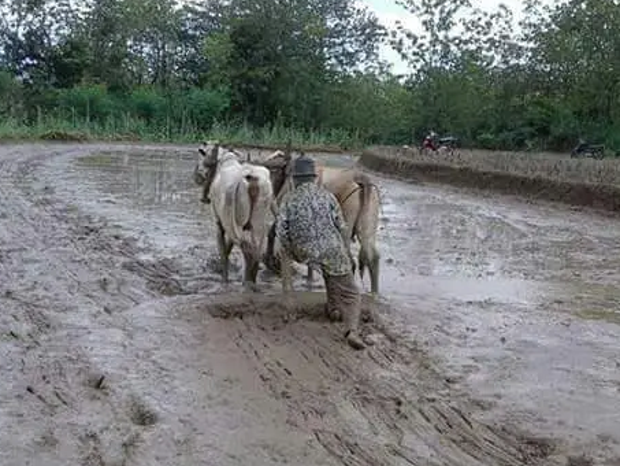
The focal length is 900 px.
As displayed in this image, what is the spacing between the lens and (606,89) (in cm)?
3173

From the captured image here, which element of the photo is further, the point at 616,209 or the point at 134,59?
the point at 134,59

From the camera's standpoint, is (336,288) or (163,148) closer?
(336,288)

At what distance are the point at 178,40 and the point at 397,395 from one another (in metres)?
39.0

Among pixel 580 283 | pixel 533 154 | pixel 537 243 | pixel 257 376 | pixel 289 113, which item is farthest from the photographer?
pixel 289 113

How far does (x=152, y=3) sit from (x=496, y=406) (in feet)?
125

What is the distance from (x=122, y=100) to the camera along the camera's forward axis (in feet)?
126

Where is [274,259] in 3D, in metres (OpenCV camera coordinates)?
(-0.35, 0.27, 9.01)

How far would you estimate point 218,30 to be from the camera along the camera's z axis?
139ft

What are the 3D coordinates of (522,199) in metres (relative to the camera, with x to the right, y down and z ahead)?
(4.29, -0.68, 18.11)

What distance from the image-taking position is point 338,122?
4075 cm

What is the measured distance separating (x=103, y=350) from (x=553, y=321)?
3895 millimetres

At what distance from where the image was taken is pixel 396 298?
864cm

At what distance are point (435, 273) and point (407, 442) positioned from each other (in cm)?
512

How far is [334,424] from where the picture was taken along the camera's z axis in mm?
5346

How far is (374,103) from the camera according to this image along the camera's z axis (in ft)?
133

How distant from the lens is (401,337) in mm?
7246

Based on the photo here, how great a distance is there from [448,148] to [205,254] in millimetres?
18639

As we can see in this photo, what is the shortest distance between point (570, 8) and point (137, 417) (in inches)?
1193

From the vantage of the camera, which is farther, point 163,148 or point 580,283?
point 163,148

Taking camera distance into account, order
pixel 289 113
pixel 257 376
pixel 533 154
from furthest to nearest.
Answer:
pixel 289 113, pixel 533 154, pixel 257 376

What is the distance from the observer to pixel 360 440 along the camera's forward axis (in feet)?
16.7

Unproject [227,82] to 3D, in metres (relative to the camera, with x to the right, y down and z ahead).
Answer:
(-3.56, -6.51, 39.68)
